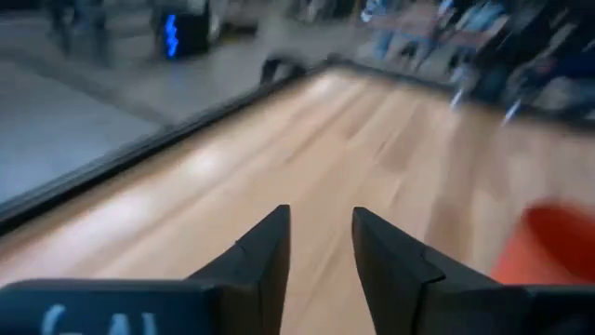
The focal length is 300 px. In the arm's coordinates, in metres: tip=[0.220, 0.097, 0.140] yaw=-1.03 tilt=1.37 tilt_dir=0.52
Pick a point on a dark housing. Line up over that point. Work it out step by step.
Dark housing: pixel (93, 312)
Going straight down, the gripper lands: below the image
Offset right in the image ≈ -0.038 m
Offset up in the image ≈ -0.063 m, ignoring height (the point only appears above the landing spot because of the viewpoint)
Image right, in the arm's axes = (cos(yaw), sin(yaw)) = (cos(-1.03), sin(-1.03)) = (0.515, -0.857)
Image up, in the arm's axes = (-sin(yaw), cos(yaw)) = (0.857, 0.515)
Move = offset right × image right + offset up × image up = -0.038 × (0.515, -0.857) + (-0.063) × (0.857, 0.515) = (-0.074, 0.000) m
Target = tip + move = (0.220, 0.097) + (-0.074, 0.000) = (0.146, 0.097) m
Length of the move = √((-0.074)² + 0.000²) = 0.074 m
Lined up already (within 0.02 m)? 0.074 ≥ 0.02, so no
